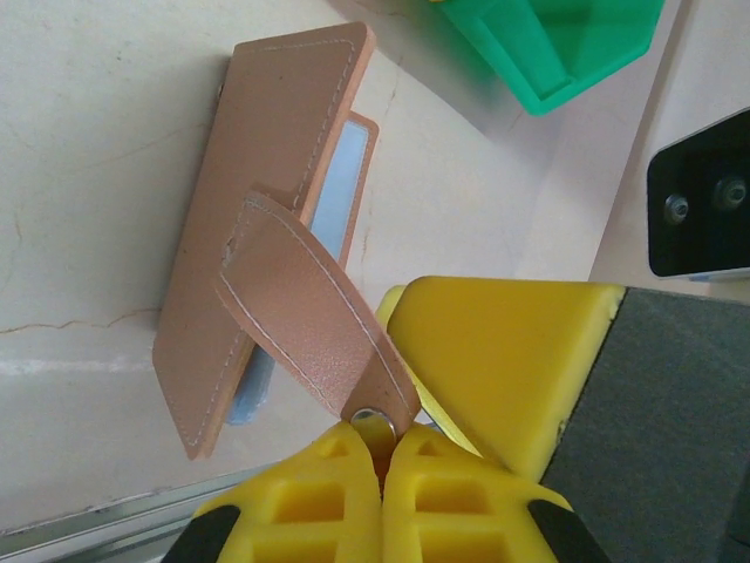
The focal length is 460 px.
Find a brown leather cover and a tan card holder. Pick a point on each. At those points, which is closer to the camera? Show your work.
Brown leather cover: at (283, 286), depth ≈ 8.9 cm
Tan card holder: at (290, 85), depth ≈ 12.0 cm
Compare the depths: 8.9 < 12.0
Closer to the camera: brown leather cover
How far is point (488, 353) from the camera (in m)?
0.078
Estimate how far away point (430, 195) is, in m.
0.269
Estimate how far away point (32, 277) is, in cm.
13.3
